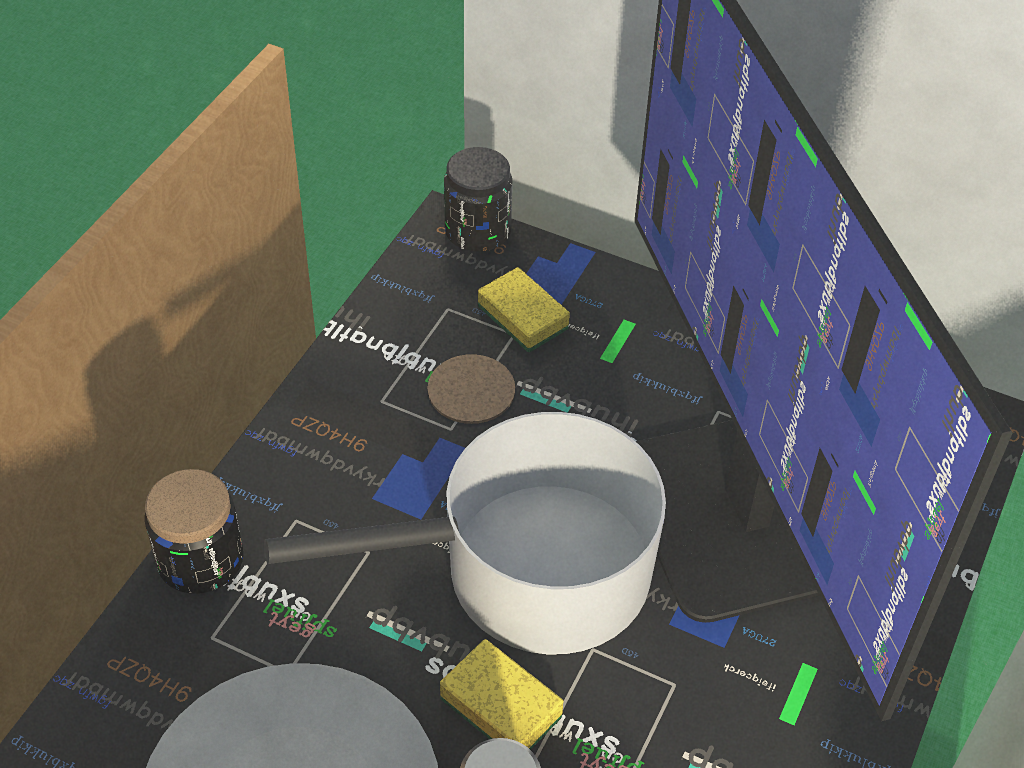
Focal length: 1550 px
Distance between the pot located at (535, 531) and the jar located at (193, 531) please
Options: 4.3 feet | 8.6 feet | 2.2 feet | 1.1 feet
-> 1.1 feet
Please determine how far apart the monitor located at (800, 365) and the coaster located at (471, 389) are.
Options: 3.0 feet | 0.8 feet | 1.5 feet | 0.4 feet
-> 1.5 feet
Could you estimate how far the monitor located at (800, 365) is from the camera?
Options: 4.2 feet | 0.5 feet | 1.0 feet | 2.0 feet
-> 4.2 feet
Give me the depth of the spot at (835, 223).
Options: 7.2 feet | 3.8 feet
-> 3.8 feet
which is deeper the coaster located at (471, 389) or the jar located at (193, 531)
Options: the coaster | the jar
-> the coaster
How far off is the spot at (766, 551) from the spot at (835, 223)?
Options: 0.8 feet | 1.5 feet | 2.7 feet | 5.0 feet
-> 1.5 feet
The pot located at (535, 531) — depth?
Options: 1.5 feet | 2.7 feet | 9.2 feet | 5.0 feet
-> 5.0 feet
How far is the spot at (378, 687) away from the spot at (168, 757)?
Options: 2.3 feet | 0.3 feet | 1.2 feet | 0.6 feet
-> 0.6 feet
